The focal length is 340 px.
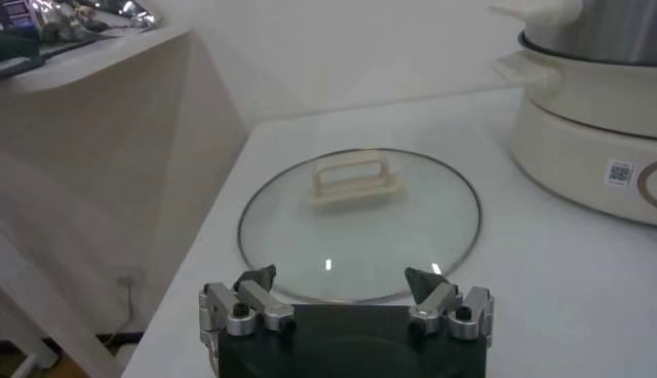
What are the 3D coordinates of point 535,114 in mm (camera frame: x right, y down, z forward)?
(220, -81, 358)

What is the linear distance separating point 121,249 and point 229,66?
61.1 cm

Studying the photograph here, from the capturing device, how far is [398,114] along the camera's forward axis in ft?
1.979

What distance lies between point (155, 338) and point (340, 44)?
0.523 meters

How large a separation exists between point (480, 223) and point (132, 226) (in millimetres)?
840

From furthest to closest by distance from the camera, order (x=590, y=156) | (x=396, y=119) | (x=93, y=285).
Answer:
(x=93, y=285)
(x=396, y=119)
(x=590, y=156)

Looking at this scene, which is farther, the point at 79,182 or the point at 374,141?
the point at 79,182

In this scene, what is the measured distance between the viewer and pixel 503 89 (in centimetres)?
61.5

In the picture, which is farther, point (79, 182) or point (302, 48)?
point (79, 182)

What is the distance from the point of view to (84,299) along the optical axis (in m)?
1.042

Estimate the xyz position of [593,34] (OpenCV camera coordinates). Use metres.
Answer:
(0.212, -0.125, 0.268)

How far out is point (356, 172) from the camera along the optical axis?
38.1cm

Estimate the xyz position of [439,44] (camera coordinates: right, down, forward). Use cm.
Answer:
(19.5, -25.8, 59.4)

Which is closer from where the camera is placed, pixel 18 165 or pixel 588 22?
pixel 588 22

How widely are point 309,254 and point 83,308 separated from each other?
3.593 feet

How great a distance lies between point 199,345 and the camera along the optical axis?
282 millimetres

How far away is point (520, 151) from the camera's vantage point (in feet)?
1.318

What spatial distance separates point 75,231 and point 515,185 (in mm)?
1019

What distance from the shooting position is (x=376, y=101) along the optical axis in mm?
653

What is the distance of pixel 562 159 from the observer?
1.102ft

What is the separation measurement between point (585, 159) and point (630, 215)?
62 mm

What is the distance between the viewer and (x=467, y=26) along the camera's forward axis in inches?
22.69

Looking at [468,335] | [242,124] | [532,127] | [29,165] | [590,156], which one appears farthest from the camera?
[29,165]
